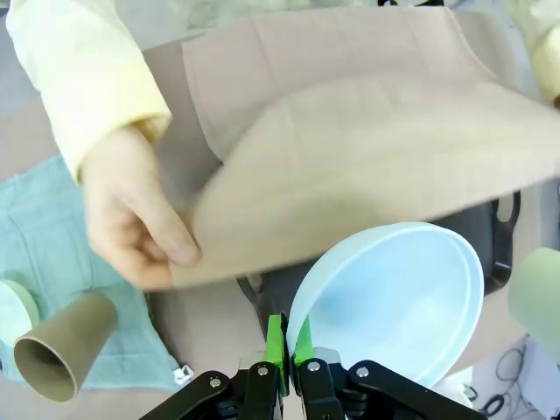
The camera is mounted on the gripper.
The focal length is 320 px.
Comparing the point at 15,210 with the bowl wall seen at 394,298, the object at greater depth is the point at 15,210.
The bowl wall seen at 394,298 and the point at 165,367 are 37.0 cm apart.
The camera sees the point at 165,367 at a depth of 40.9 cm.
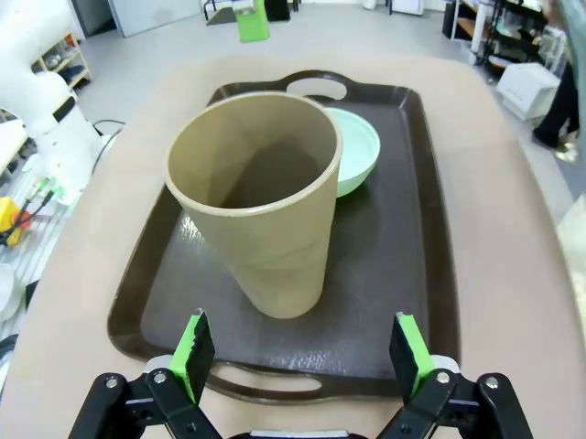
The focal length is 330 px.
Comparing the point at 284,99 with the brown cup seen at 257,196, the object at greater depth is the brown cup seen at 257,196.
The point at 38,165 and the brown cup seen at 257,196 are 58.5 cm apart.
The camera sees the point at 172,368 at a depth of 10.5 cm.
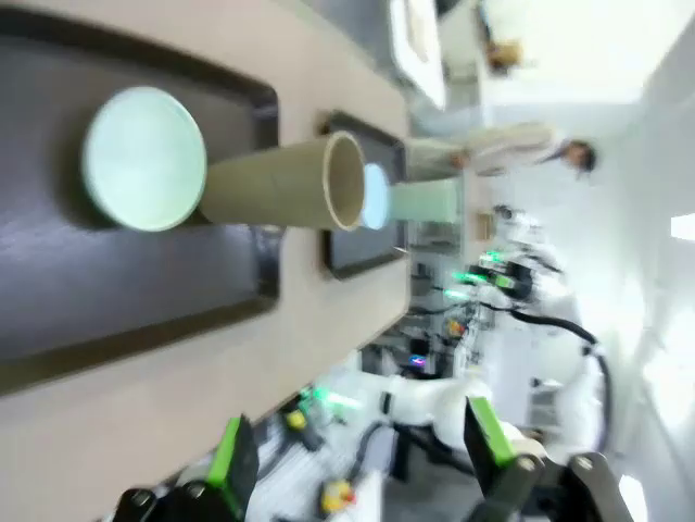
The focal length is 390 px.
Comparing the point at 236,401 with the mint bowl seen at 144,159, the object at greater depth is the point at 236,401.
The mint bowl seen at 144,159 and the point at 648,386 are 459.4 cm apart.
The camera sees the point at 541,100 at a depth of 375.2 cm.
